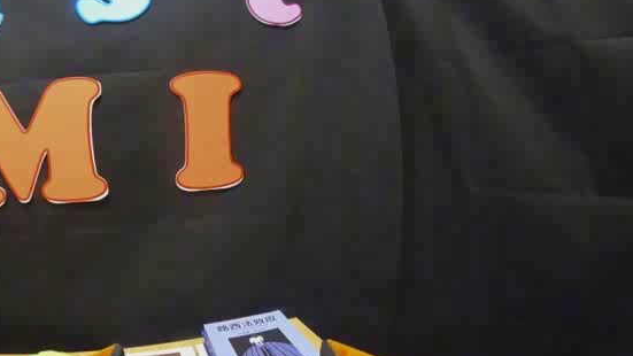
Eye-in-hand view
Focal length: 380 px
* **the surface at x=530, y=97 depth value:** 761 millimeters
* **point-to-point distance the surface at x=184, y=103–the surface at x=253, y=311:** 592 millimeters
* **camera depth of the surface at x=160, y=342:** 760 millimeters
* **the surface at x=265, y=171 z-depth:** 872 millimeters
* **range the surface at x=530, y=97 to the surface at x=246, y=303:** 881 millimeters
